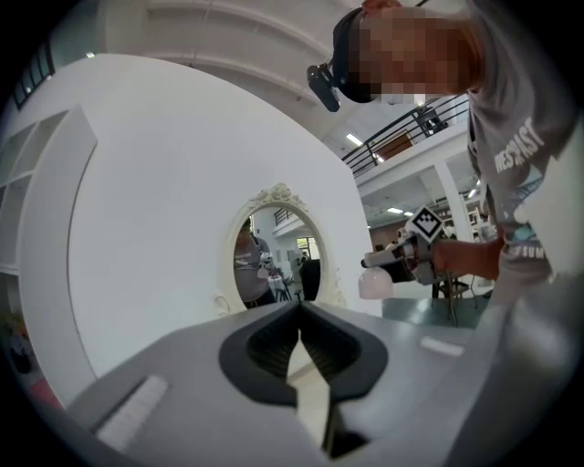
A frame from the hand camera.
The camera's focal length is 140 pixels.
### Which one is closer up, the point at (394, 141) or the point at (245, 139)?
point at (245, 139)

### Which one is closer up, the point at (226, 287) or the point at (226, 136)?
point at (226, 287)

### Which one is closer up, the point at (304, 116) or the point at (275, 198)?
point at (275, 198)

